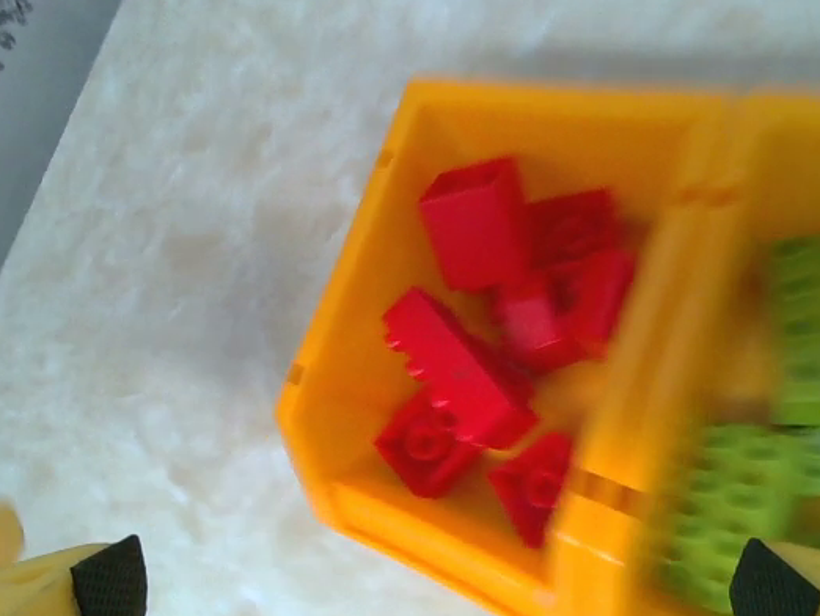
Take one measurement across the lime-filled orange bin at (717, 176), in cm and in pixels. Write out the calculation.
Physical span ≈ 18.1 cm
Edge pixels: (496, 612), (690, 93)
Span in pixels = √((690 − 496)² + (612 − 93)²) = 554 px
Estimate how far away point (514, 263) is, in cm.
23.5
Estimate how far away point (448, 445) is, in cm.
25.2
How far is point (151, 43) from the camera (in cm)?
49.7
